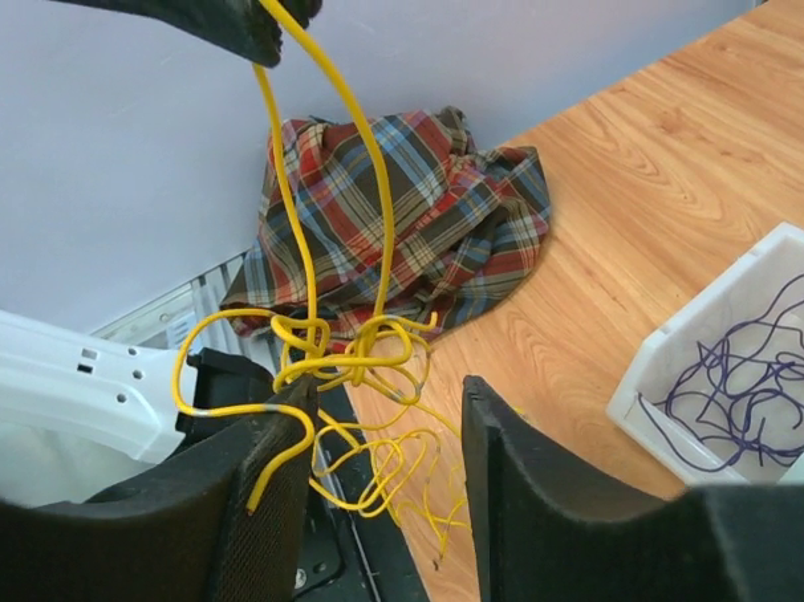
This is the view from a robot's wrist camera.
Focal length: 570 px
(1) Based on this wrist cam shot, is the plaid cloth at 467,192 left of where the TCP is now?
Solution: nope
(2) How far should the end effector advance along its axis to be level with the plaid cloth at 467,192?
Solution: 32.5 cm
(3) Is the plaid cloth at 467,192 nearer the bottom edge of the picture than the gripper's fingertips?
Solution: nope
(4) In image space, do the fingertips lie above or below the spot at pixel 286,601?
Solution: above
